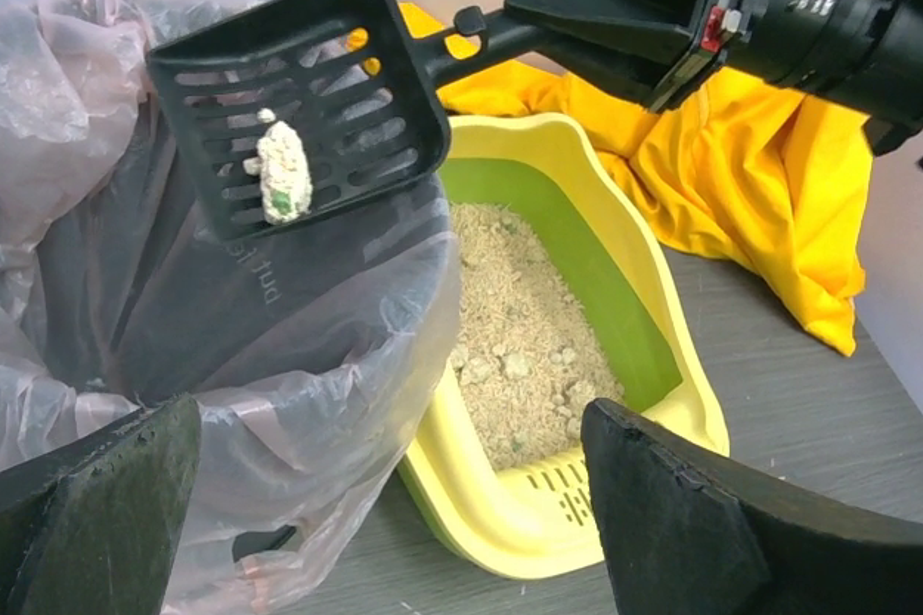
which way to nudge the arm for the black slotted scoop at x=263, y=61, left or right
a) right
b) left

b

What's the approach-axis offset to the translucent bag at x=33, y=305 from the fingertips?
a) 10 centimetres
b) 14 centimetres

b

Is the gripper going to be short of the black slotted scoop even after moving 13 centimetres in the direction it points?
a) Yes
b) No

a

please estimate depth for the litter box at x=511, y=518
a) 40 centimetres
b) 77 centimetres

a

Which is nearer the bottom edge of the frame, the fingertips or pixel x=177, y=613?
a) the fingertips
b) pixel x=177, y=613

b

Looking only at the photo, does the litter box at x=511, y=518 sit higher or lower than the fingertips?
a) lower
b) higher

a

